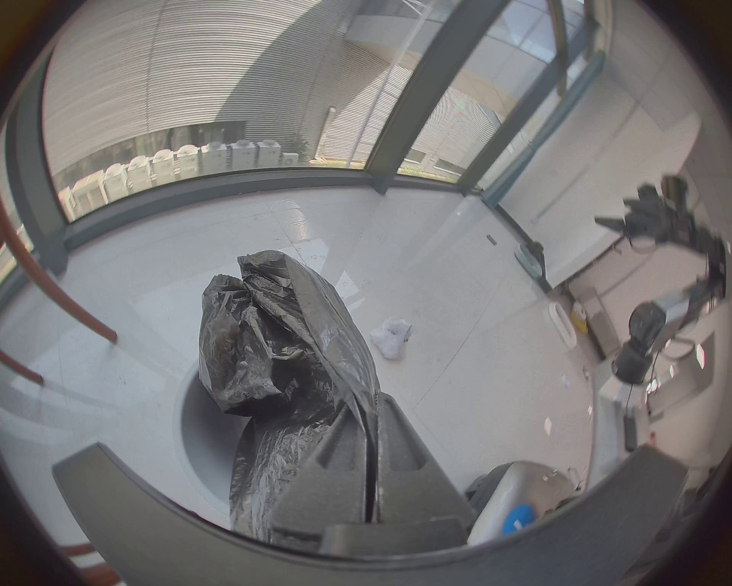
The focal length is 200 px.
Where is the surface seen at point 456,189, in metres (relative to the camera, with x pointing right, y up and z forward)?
(0.970, 1.106, 1.832)

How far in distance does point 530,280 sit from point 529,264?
0.501ft

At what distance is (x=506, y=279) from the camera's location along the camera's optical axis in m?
1.19

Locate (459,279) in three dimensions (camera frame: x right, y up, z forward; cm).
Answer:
(46.4, 7.4, 91.4)

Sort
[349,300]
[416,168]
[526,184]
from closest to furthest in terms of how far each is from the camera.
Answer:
[349,300] → [416,168] → [526,184]

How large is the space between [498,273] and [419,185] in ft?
2.80

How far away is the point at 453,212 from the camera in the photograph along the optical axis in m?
1.41

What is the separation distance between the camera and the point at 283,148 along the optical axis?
0.64m

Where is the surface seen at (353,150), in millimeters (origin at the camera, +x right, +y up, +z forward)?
(-58, 722, 865)

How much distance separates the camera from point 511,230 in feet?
7.03

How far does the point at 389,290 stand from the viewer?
0.67m

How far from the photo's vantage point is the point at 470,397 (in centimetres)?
57.1

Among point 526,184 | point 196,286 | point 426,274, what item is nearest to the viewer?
point 196,286

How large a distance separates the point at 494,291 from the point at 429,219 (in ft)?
1.87

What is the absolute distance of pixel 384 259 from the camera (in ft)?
2.46

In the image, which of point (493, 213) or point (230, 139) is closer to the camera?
point (230, 139)

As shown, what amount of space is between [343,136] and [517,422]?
1.45 meters

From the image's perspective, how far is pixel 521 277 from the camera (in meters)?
1.38

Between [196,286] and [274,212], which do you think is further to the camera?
[274,212]

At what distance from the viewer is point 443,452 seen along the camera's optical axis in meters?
0.43

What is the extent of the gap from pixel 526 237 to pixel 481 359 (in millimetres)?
2465

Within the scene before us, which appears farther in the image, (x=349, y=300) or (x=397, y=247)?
(x=397, y=247)

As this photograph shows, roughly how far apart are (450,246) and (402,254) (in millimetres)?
417
